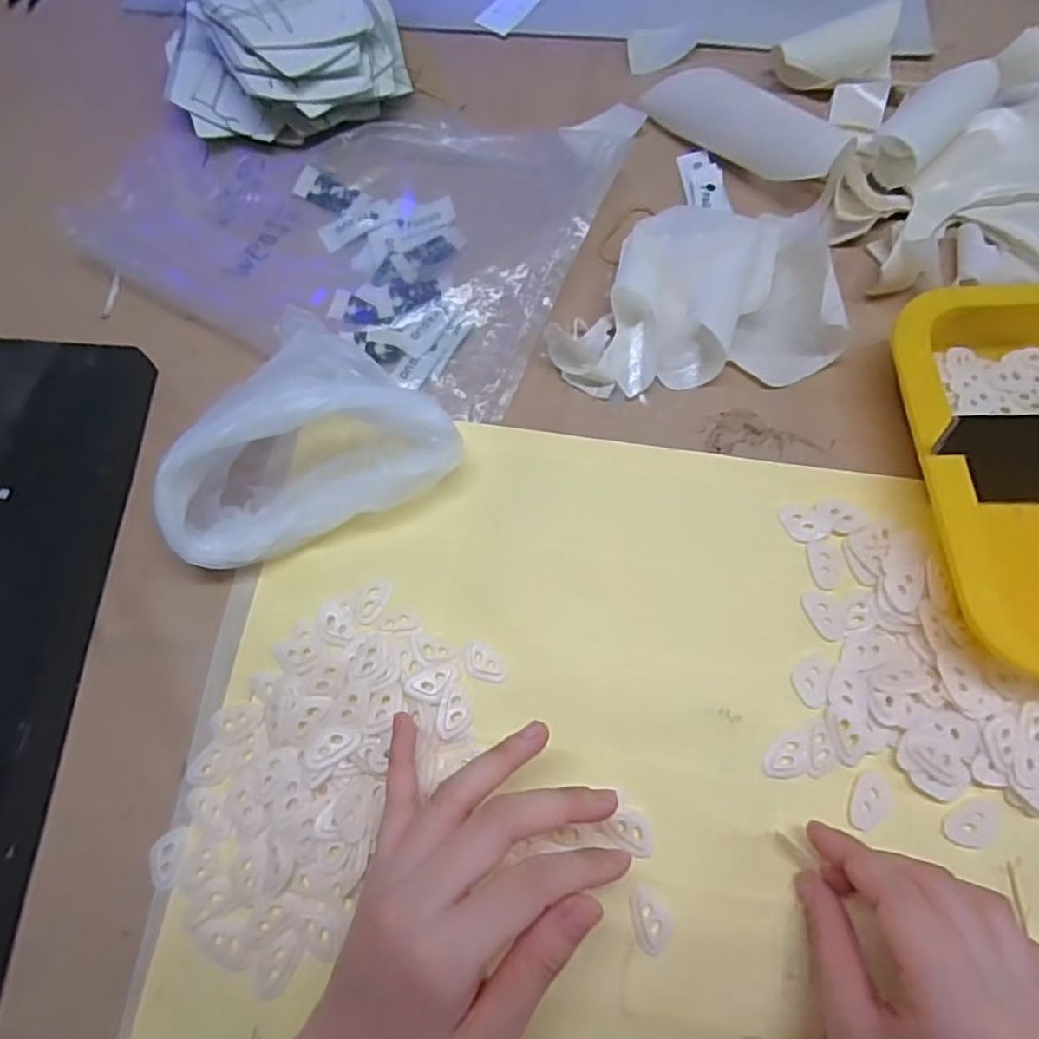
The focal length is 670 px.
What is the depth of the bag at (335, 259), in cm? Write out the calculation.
Endpoints: (65, 219), (604, 200)
Real size ≈ 33.0 cm
Apparent size = √((604 − 65)² + (219 − 200)²) = 539 px
Depth = focal length × real size / apparent size = 670 × 33.0 / 539 = 41.0 cm
